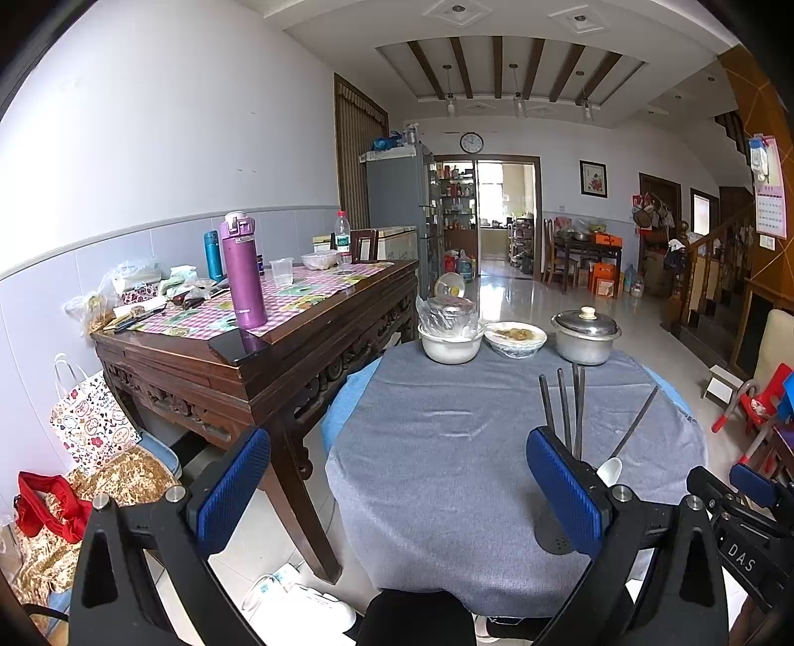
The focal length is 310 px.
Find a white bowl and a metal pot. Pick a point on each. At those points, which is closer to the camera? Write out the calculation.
White bowl: at (445, 351), depth ≈ 76.7 cm
Metal pot: at (585, 335), depth ≈ 68.4 cm
Compare the depths: 68.4 < 76.7
Closer to the camera: metal pot
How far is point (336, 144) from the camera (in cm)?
237.6
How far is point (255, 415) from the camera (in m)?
0.423
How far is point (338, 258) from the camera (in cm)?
115.4
